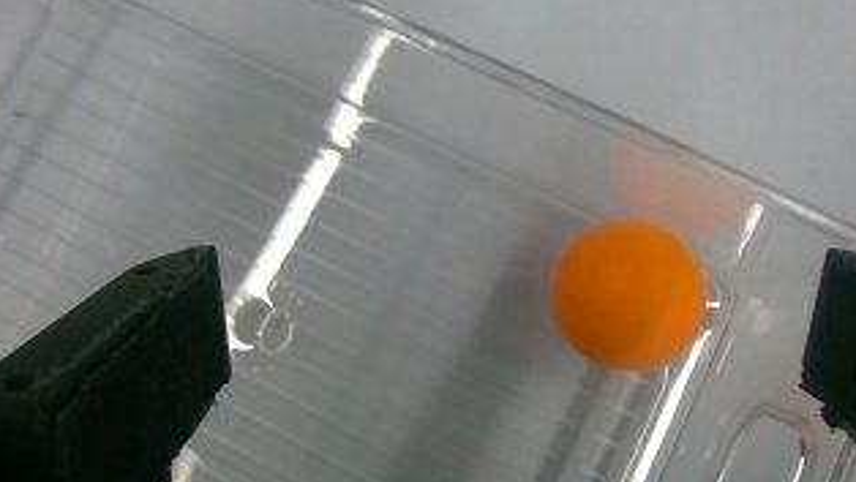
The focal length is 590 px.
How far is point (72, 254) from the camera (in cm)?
19.8
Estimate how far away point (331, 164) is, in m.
0.196
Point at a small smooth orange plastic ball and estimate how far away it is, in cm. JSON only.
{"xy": [631, 290], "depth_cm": 15.0}
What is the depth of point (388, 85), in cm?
20.0
